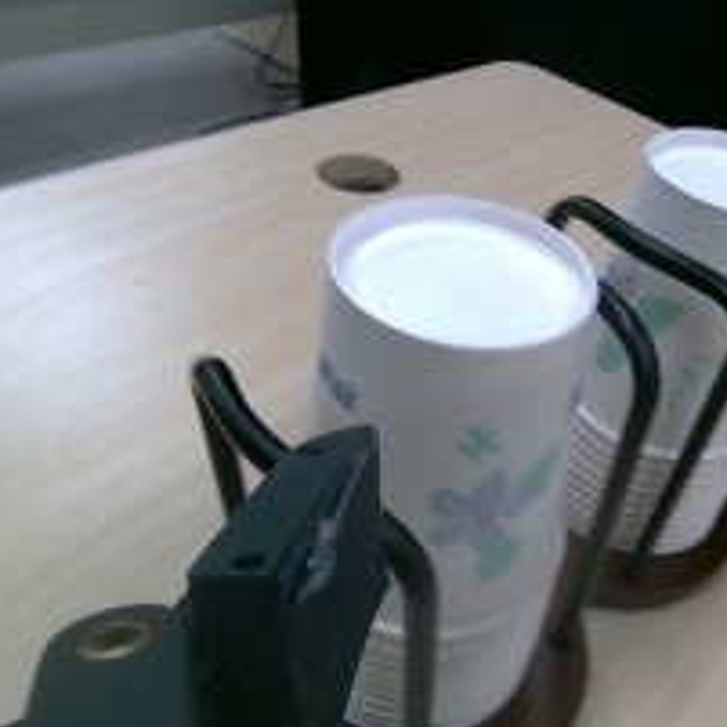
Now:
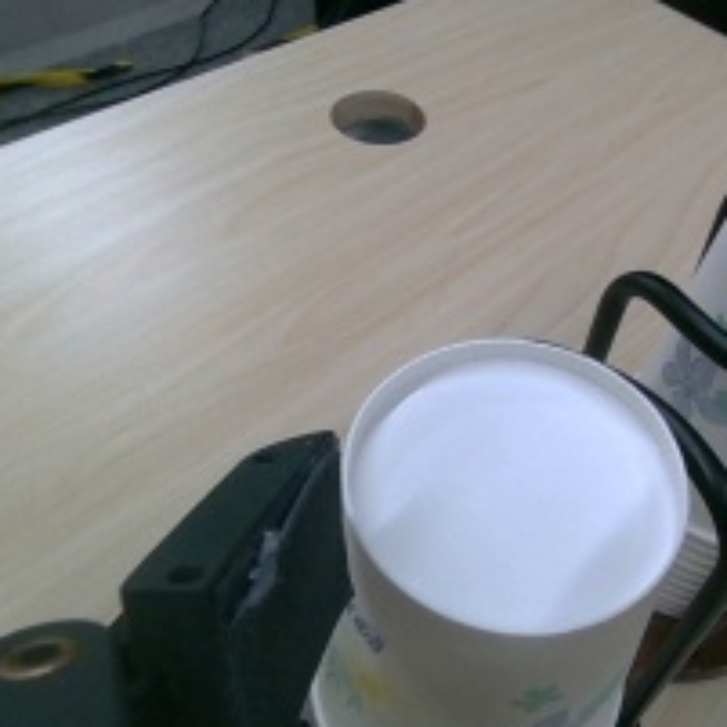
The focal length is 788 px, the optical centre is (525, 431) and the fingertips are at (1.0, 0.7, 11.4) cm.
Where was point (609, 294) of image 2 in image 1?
[553, 217]
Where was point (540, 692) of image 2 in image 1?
[481, 433]
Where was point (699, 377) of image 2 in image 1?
[626, 287]
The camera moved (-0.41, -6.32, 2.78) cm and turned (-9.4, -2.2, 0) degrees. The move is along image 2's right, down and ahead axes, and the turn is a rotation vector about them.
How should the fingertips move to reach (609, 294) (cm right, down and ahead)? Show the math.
Same point in image 1: (553, 217)
Lens distortion: small
Corrected for the turn = (553, 217) rotated by (9.4, 2.2, 0) degrees = (586, 70)
Disparity in y = 70 − 294 = -224 px
Pixels from centre = 70 − 431 = -361 px
Depth = (focal length × move down − pixels from centre × move ahead) ÷ disparity = (788 × (-6.32) − (-361) × 2.78) ÷ (-224) = (-4980.16 − (-1003.58)) ÷ (-224) = -3976.58 ÷ (-224) = 17.8 cm
Right of the camera = (x − centre x) × depth ÷ focal length = (609 − 525) × 17.8 ÷ 788 = 1.9 cm
Down from the camera = (y − centre y) × depth ÷ focal length = (294 − 431) × 17.8 ÷ 788 = -3.1 cm
From the fingertips = (right, down, depth) − fingertips = (1.9, -3.1, 17.8) − (1.0, 0.7, 11.4) = (0.9, -3.8, 6.4) cm
Between the fingers? no
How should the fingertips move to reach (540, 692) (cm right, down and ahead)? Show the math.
Same point in image 1: (481, 433)
Lens distortion: small
Corrected for the turn = (481, 433) rotated by (9.4, 2.2, 0) degrees = (511, 303)
Disparity in y = 303 − 692 = -389 px
Pixels from centre = 303 − 431 = -128 px
Depth = (focal length × move down − pixels from centre × move ahead) ÷ disparity = (788 × (-6.32) − (-128) × 2.78) ÷ (-389) = (-4980.16 − (-355.84)) ÷ (-389) = -4624.32 ÷ (-389) = 11.9 cm
Right of the camera = (x − centre x) × depth ÷ focal length = (540 − 525) × 11.9 ÷ 788 = 0.2 cm
Down from the camera = (y − centre y) × depth ÷ focal length = (692 − 431) × 11.9 ÷ 788 = 3.9 cm
From the fingertips = (right, down, depth) − fingertips = (0.2, 3.9, 11.9) − (1.0, 0.7, 11.4) = (-0.8, 3.2, 0.5) cm
Between the fingers? no
